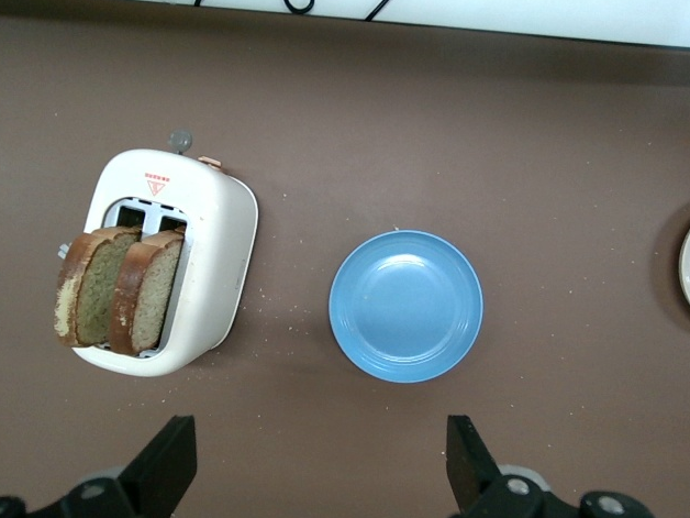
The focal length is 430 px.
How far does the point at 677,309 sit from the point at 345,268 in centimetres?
45.5

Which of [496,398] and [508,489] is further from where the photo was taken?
[496,398]

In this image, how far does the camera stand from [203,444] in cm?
57.4

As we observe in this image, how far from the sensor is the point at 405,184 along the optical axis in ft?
1.853

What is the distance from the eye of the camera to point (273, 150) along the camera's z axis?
56.3 centimetres

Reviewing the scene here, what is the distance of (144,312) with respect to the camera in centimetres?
36.3

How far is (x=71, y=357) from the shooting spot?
570mm

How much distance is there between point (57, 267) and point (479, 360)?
57.8 centimetres

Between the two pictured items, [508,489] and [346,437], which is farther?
[346,437]

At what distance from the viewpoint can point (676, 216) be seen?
1.852 ft

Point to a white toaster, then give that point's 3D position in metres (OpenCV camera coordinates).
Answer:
(220,242), at (-0.124, -0.016, 0.425)

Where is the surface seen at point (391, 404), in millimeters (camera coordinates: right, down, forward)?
(63, 196, 571)

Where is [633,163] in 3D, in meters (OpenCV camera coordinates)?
(0.387, -0.128, 0.563)

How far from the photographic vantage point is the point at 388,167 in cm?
56.4

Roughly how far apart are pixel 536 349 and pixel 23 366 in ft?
2.270

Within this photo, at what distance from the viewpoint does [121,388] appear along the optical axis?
1.875ft

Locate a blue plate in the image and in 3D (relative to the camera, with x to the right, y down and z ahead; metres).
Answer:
(407, 306), at (0.082, 0.062, 0.560)

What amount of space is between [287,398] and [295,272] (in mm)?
171
